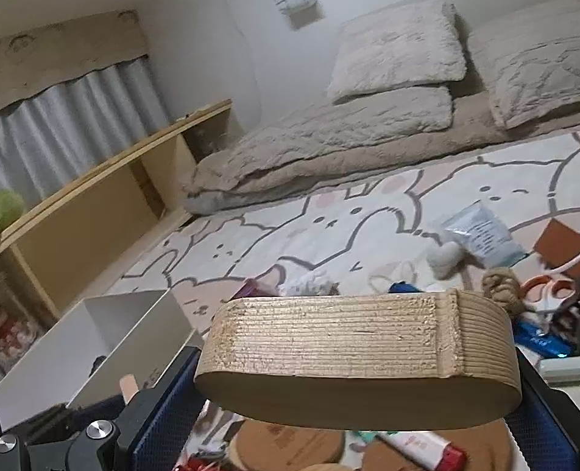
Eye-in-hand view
Estimate how far the surface at (228,24) lies from the surface at (197,372) in the physical scene.

Approximately 149 cm

what is distance of the surface at (197,372) to the camera

Approximately 9 cm

The surface at (258,411) is how far from the camera?

Approximately 10 cm

Which one's further back, the surface at (297,199) or the surface at (228,24)?

The surface at (228,24)

How much further from the lens than the surface at (431,340) is the surface at (245,409)?

Approximately 3 cm

What's the range from the camera to the surface at (56,327)?

Approximately 55 cm

Measure how far the surface at (258,411) and the surface at (56,327) are from each other.

Approximately 60 cm

